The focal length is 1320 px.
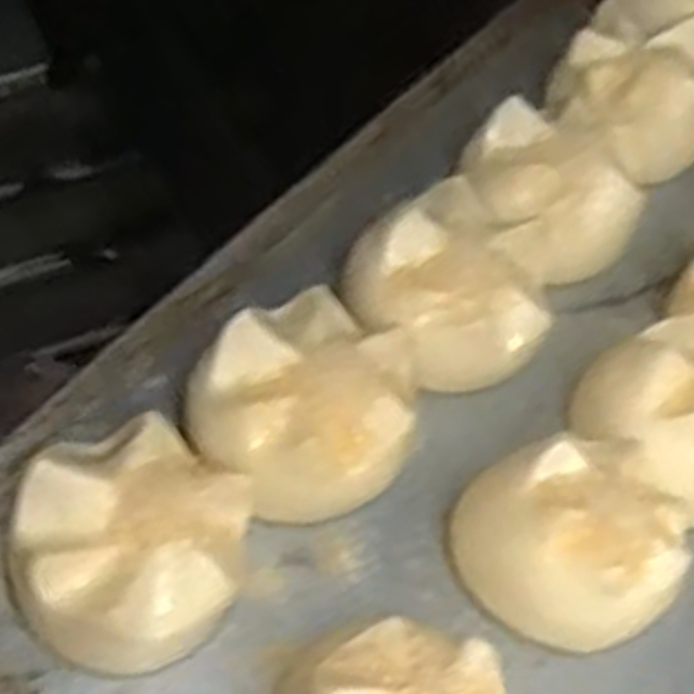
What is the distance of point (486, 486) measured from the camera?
394 millimetres

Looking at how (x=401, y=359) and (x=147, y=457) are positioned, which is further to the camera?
(x=401, y=359)

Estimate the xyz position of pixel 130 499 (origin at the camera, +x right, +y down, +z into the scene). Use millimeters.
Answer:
(-58, 41, 353)

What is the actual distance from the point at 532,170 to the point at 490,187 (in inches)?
0.64

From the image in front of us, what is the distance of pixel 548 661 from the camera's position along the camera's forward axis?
39.3 centimetres

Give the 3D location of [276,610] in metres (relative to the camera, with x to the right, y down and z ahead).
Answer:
(-0.021, 0.077, 0.385)

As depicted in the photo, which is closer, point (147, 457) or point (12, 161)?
point (147, 457)

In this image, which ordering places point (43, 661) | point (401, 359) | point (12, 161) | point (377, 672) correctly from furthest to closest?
point (12, 161) > point (401, 359) > point (43, 661) > point (377, 672)

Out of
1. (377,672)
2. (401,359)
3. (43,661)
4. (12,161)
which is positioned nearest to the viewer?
(377,672)

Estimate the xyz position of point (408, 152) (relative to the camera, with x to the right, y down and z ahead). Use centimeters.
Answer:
(2.3, -7.4, 51.5)

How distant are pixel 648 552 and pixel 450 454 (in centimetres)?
8.9

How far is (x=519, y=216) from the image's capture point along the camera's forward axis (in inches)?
18.11

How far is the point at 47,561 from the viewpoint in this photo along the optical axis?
1.121ft

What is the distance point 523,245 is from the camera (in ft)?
1.481

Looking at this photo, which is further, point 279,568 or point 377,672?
point 279,568

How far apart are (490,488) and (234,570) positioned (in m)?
0.084

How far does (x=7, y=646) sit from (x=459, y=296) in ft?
0.579

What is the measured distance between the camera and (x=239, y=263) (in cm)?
46.5

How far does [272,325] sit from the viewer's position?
396mm

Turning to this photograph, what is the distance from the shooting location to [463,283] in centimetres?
42.8

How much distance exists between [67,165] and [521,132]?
65.6 cm

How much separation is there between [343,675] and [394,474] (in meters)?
0.094

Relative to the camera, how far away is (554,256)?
461mm
